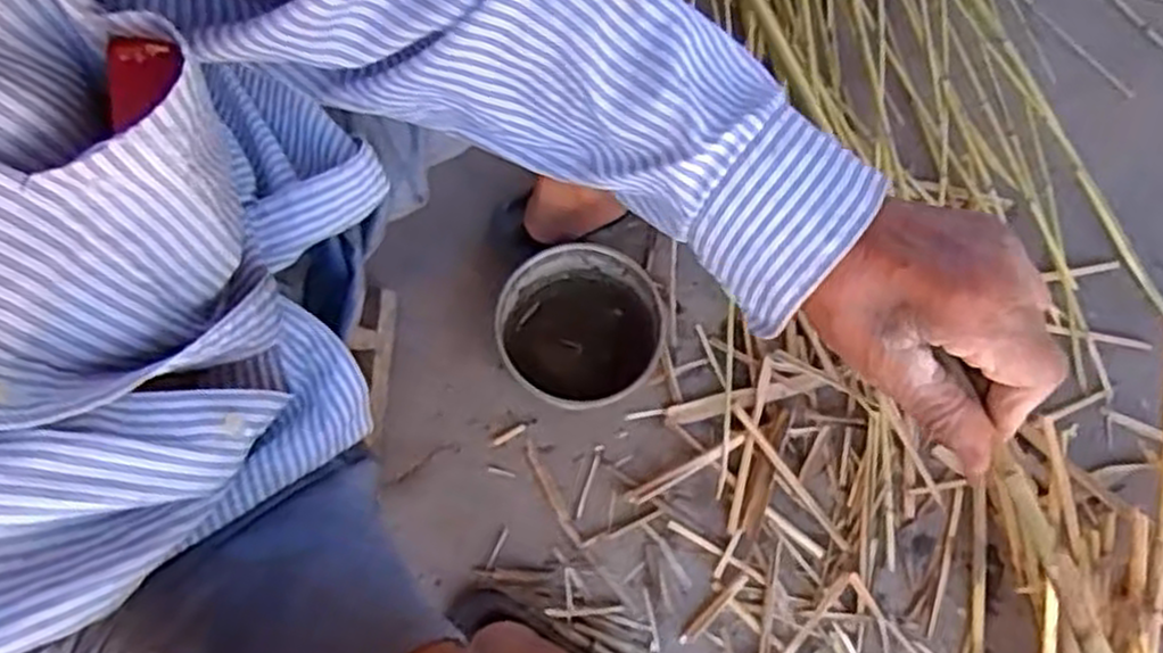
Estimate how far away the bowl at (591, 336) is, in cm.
86.3
